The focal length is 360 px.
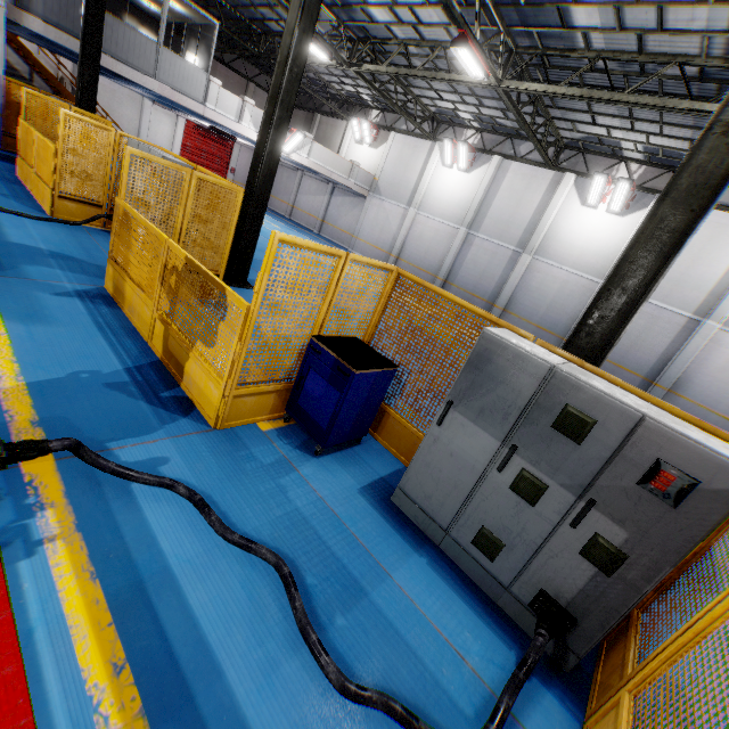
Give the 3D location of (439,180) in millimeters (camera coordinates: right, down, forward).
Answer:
(4484, -11056, 21906)

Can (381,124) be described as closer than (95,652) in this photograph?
No

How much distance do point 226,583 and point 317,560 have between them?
0.76m

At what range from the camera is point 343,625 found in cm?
271

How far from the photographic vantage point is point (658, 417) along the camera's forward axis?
269cm

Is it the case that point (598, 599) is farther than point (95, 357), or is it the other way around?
point (95, 357)

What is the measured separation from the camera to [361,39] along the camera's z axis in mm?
15656

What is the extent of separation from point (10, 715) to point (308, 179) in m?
32.5

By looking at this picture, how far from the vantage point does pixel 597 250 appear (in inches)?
670

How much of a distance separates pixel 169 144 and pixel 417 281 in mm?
29562

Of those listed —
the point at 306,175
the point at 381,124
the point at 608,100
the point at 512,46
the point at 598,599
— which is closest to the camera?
the point at 598,599

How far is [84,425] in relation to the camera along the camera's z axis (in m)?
3.44

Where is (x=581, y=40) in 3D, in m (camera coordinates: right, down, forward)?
(6.14, -9.18, 10.32)

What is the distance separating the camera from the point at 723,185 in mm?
3490

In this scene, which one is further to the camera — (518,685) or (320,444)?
(320,444)

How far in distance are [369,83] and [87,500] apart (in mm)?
20527

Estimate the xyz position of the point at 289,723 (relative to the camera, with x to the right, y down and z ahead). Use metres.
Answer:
(-0.43, 2.07, 2.10)

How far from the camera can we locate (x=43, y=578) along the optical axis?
7.45 ft

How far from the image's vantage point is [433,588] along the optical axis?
10.9 ft

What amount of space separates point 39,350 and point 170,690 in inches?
153

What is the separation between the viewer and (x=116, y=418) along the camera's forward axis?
366 centimetres

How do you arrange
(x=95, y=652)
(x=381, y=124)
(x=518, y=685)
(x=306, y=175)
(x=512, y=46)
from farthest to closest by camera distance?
(x=306, y=175) > (x=381, y=124) > (x=512, y=46) > (x=518, y=685) > (x=95, y=652)

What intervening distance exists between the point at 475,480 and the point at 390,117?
1056 inches
